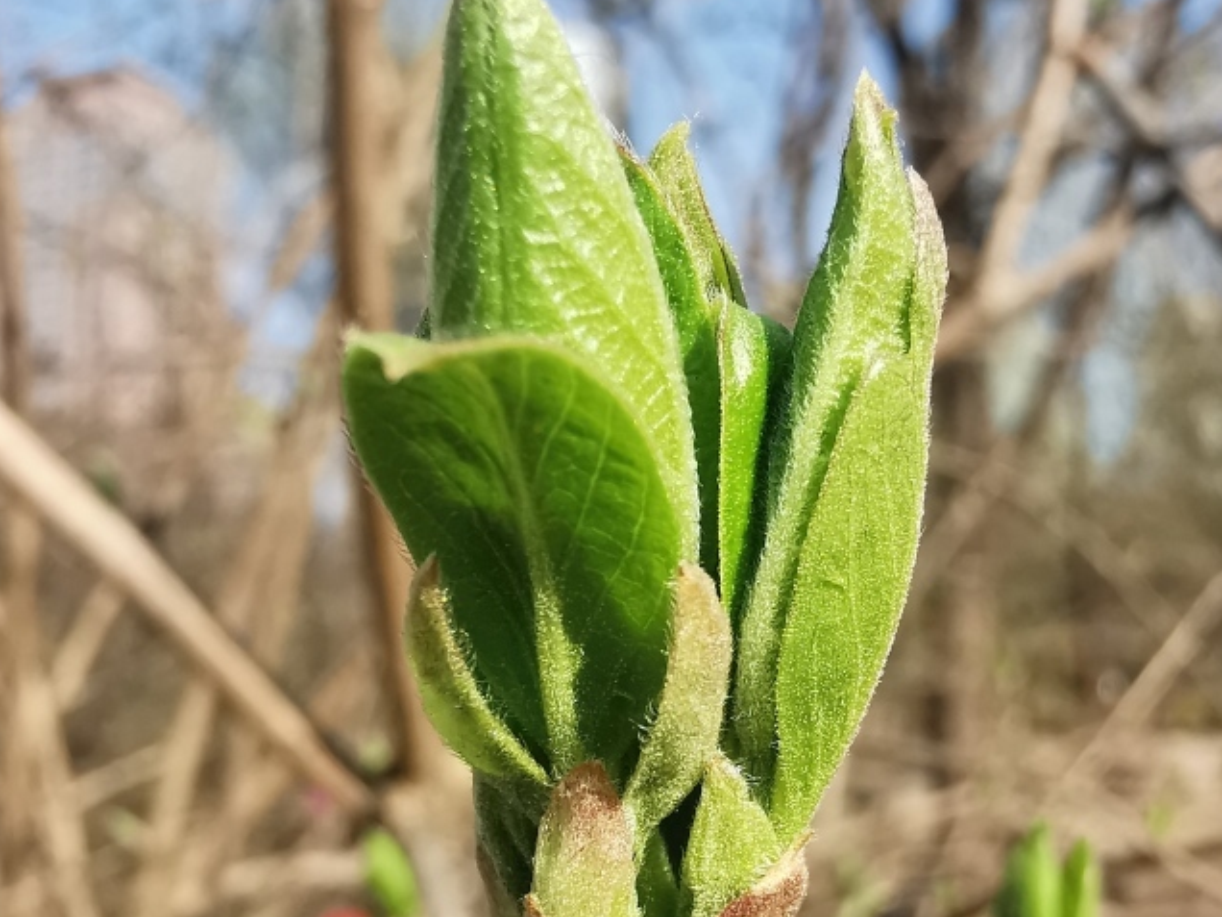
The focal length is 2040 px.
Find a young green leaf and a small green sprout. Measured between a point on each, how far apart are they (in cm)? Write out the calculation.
Young green leaf: pixel (807, 443), depth ≈ 7.0 cm
Small green sprout: pixel (640, 523), depth ≈ 6.7 cm
Difference across the image ≈ 0.6 cm
Depth difference = 7.0 − 6.7 = 0.3 cm
Distance = √(difference across the image² + depth difference²) = √(0.6² + 0.3²) = 0.7 cm
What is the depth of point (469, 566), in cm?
7.1
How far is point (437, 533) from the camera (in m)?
0.070
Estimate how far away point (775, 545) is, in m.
0.071
